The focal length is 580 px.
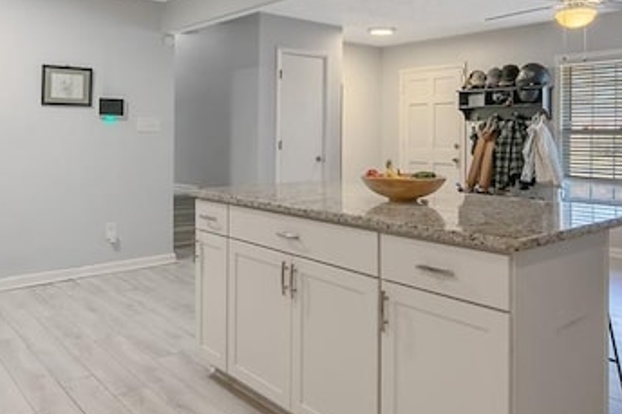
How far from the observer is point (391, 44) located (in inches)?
293

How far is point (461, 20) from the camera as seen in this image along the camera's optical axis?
5.84 m

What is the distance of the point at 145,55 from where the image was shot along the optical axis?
16.3ft

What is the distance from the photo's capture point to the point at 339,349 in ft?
7.04

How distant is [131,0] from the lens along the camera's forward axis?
15.9 ft

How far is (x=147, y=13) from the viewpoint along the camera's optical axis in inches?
195

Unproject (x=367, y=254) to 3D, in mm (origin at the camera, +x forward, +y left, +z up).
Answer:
(1993, -192, -153)

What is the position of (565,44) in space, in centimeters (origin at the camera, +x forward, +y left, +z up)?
(595, -266, 171)

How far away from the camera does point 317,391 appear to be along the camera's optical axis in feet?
7.42

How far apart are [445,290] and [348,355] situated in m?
0.52

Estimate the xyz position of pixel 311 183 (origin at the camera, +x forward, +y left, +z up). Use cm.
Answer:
(325, 0, 14)

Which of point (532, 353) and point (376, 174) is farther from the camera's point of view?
point (376, 174)

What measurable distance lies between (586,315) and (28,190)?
403cm

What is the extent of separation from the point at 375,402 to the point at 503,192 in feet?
14.8

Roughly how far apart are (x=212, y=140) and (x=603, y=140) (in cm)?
412

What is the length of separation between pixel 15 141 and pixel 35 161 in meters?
0.21

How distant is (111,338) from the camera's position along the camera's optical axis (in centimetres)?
343

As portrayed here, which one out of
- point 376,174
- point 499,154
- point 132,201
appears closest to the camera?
point 376,174

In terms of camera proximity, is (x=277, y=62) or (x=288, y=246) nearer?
(x=288, y=246)

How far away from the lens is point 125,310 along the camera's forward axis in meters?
3.96

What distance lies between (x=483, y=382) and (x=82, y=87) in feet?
13.3

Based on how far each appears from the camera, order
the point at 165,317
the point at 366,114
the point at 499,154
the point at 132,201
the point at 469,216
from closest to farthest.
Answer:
1. the point at 469,216
2. the point at 165,317
3. the point at 132,201
4. the point at 499,154
5. the point at 366,114

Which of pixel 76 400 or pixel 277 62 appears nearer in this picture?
pixel 76 400
